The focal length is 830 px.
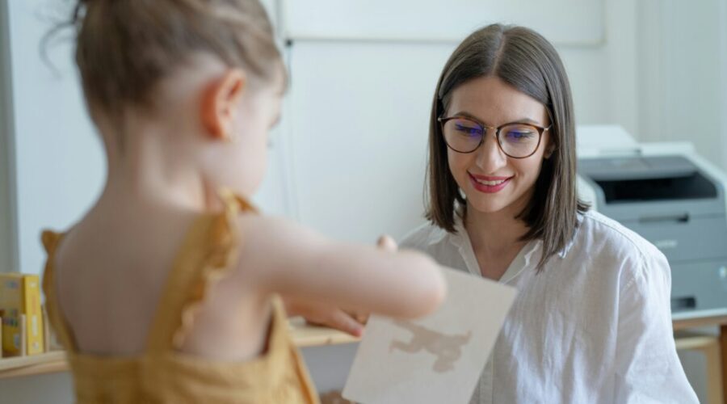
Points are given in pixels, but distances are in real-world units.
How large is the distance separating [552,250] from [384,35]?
1.51 m

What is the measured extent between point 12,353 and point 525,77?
145 centimetres

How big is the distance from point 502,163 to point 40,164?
1484 mm

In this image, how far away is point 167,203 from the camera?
699 millimetres

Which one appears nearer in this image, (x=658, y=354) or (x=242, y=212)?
(x=242, y=212)

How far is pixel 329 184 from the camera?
2.76 meters

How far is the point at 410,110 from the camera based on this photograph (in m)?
2.85

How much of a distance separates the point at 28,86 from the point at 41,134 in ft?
0.46

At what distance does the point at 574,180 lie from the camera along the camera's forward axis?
1.49 meters

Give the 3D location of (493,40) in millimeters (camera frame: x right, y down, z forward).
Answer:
(228, -283, 1452)

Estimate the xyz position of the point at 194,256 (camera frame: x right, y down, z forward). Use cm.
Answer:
(-14, 4, 67)

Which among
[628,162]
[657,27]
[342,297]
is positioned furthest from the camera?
[657,27]

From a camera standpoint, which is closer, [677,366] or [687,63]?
[677,366]

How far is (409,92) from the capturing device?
2.85 metres

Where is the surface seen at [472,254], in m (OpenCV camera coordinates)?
(0.21, 0.10, 1.56)

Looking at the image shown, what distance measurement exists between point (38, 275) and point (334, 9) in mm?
1251

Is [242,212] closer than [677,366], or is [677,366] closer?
[242,212]

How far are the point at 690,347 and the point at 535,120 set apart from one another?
142 cm

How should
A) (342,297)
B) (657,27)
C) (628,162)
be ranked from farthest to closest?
1. (657,27)
2. (628,162)
3. (342,297)

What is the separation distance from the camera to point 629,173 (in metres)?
2.49

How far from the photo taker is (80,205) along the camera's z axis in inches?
94.7

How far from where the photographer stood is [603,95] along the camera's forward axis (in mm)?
3213

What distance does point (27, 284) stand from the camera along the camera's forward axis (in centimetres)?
203
